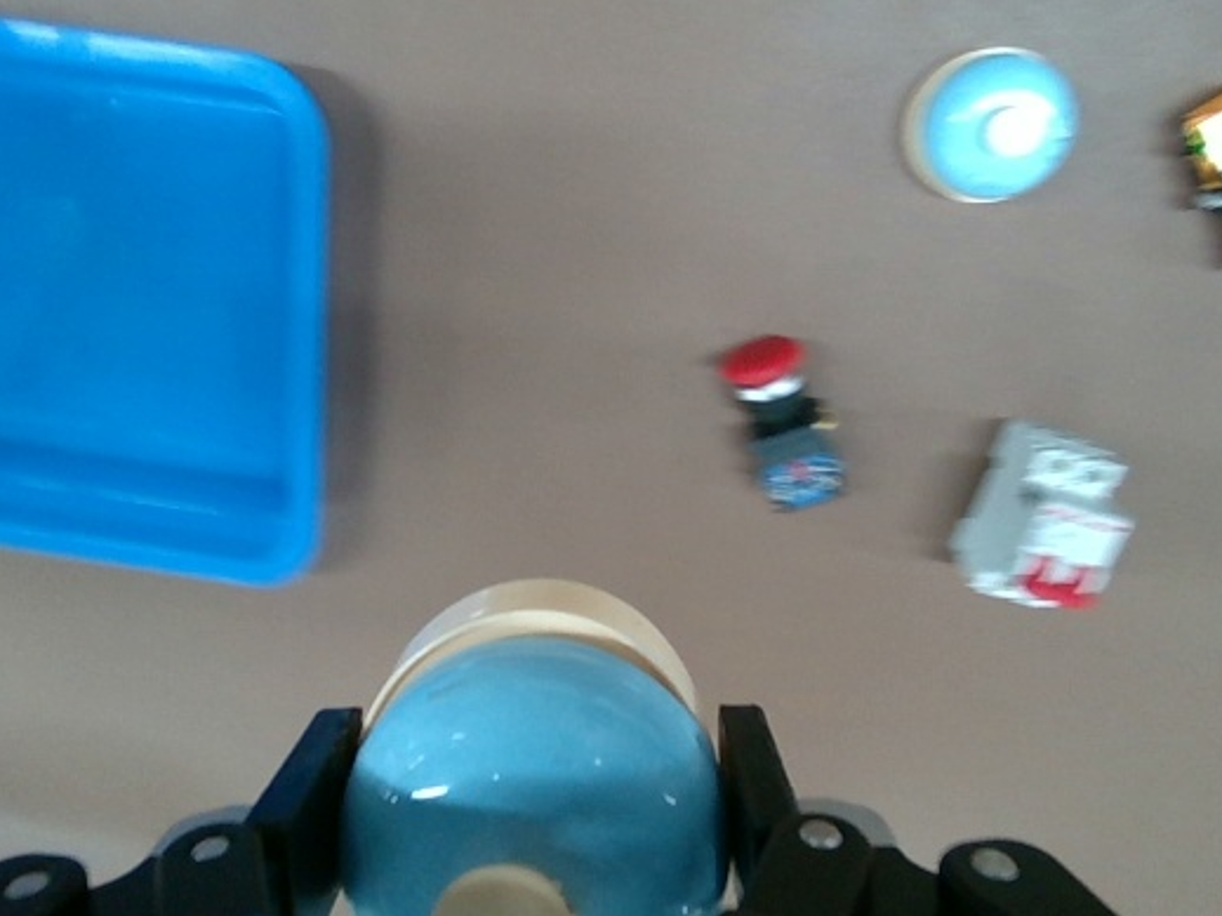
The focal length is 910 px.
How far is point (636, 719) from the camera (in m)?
0.128
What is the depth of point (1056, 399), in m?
0.437
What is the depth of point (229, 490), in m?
0.490
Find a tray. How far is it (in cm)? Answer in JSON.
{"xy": [74, 293], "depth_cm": 45.8}
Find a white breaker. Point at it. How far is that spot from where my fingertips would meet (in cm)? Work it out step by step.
Where the fingertips would meet: at (538, 745), depth ≈ 16.4 cm
White breaker: at (1044, 516), depth ≈ 39.2 cm
Ahead = object depth − fingertip depth = 39.2 − 16.4 = 22.8 cm
Right of the fingertips ≈ 20.3 cm
Down from the fingertips ≈ -1.5 cm
Straight-line distance = √(ahead² + right² + down²) = √(22.8² + 20.3² + (-1.5)²) = 30.6 cm
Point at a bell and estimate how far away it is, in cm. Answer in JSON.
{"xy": [535, 785], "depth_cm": 11.9}
